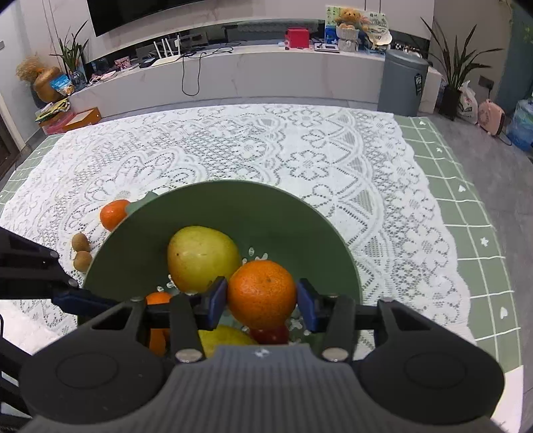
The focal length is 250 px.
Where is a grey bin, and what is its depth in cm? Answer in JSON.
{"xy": [404, 71], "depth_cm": 94.9}
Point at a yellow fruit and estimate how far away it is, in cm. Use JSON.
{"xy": [200, 254], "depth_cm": 19.1}
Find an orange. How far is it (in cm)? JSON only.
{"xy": [262, 289], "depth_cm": 13.4}
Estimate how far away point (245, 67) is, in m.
1.285
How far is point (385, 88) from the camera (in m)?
1.135
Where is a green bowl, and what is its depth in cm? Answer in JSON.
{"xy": [262, 217], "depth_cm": 21.1}
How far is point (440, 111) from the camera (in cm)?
128.4
